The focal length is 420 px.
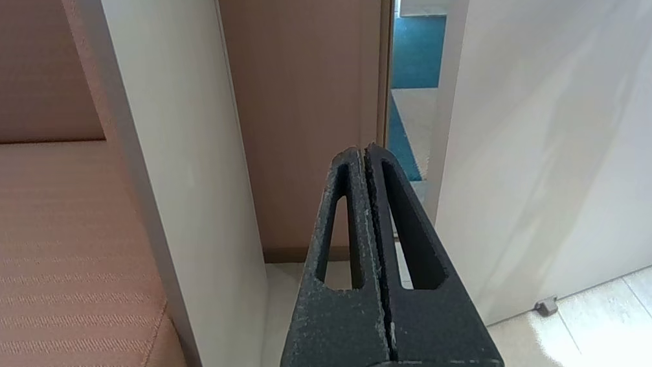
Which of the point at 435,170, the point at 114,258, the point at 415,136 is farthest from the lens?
the point at 415,136

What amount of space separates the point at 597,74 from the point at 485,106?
20.4 centimetres

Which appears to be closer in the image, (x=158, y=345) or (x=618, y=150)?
(x=158, y=345)

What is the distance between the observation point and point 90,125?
2.948ft

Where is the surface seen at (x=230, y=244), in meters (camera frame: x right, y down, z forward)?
(-0.167, 0.106, 0.745)

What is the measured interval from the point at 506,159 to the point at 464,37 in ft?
0.806

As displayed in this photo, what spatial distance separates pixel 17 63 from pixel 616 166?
1195mm

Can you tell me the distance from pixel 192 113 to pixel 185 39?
102 mm

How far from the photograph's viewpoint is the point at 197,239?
0.569 m

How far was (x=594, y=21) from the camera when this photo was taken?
0.634m

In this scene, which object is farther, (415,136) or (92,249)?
(415,136)

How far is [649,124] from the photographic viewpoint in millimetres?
793

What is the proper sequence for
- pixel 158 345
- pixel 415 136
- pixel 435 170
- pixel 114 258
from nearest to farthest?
pixel 158 345 → pixel 114 258 → pixel 435 170 → pixel 415 136

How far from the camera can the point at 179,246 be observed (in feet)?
1.633

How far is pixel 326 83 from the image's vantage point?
90.0 cm

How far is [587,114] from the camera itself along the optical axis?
2.393ft

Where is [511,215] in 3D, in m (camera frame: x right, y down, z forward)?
(0.357, 0.061, 0.812)

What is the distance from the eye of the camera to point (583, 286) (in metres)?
1.026

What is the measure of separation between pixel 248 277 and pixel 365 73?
486 millimetres

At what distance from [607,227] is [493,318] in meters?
0.324

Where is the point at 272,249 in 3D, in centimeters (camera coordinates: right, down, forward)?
(-14.1, 17.2, 111.4)

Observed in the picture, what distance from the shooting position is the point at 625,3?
630mm
